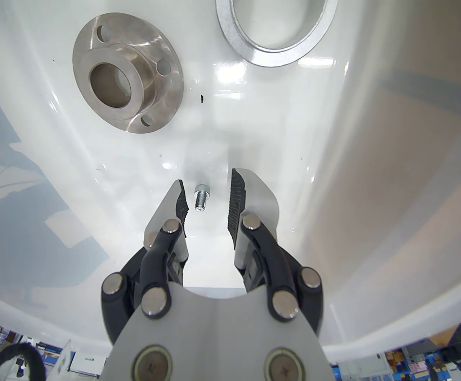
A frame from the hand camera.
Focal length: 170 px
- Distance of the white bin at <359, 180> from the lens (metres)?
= 0.10
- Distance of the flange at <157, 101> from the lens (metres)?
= 0.09
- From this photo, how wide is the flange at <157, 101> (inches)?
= 2
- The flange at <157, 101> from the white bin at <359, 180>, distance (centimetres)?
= 12
